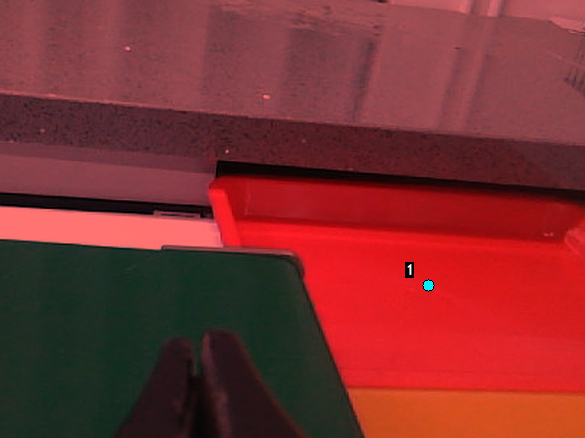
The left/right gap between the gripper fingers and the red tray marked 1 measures 6.4 in to the right.
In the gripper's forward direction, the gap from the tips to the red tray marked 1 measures 14.2 in.
